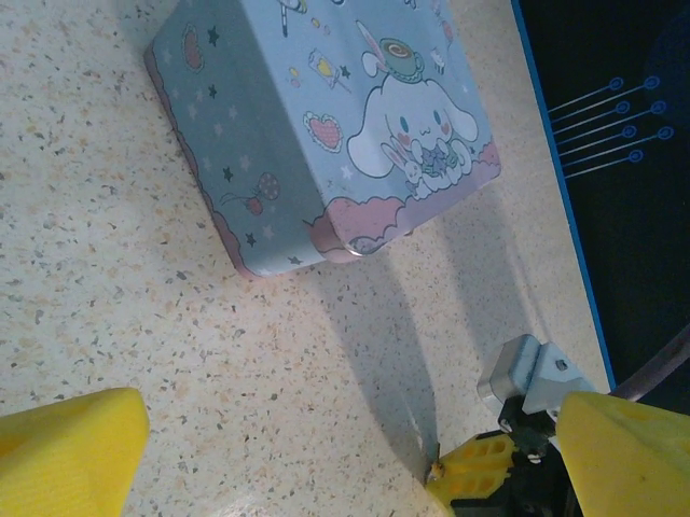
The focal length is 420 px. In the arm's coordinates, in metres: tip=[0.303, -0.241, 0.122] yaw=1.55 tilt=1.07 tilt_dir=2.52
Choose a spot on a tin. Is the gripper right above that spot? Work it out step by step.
Tin: at (325, 120)
Going straight down, the gripper lands at: (152, 405)
Error right in the picture ~ 0.018 m
Error up in the picture ~ 0.104 m
Picture right, in the arm's axes = (cos(yaw), sin(yaw)) = (cos(1.55), sin(1.55)) = (0.021, 1.000)
Picture up, in the arm's axes = (-sin(yaw), cos(yaw)) = (-1.000, 0.021)
Move = error right * picture right + error up * picture up = 0.018 * (0.021, 1.000) + 0.104 * (-1.000, 0.021) = (-0.104, 0.020) m
Target = tip + move = (0.303, -0.241) + (-0.104, 0.020) = (0.199, -0.221) m
Distance to move = sqrt((-0.104)**2 + 0.020**2) = 0.106 m
Lined up (within 0.02 m)? 0.106 >= 0.02, so no
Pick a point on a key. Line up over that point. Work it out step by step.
Key: at (437, 470)
Going straight down, the gripper lands at: (152, 405)
Error right in the picture ~ 0.185 m
Error up in the picture ~ -0.039 m
Picture right, in the arm's axes = (cos(yaw), sin(yaw)) = (cos(1.55), sin(1.55)) = (0.021, 1.000)
Picture up, in the arm's axes = (-sin(yaw), cos(yaw)) = (-1.000, 0.021)
Move = error right * picture right + error up * picture up = 0.185 * (0.021, 1.000) + (-0.039) * (-1.000, 0.021) = (0.043, 0.184) m
Target = tip + move = (0.303, -0.241) + (0.043, 0.184) = (0.346, -0.057) m
Distance to move = sqrt(0.043**2 + 0.184**2) = 0.189 m
Lined up before moving (within 0.02 m)? 0.189 >= 0.02, so no
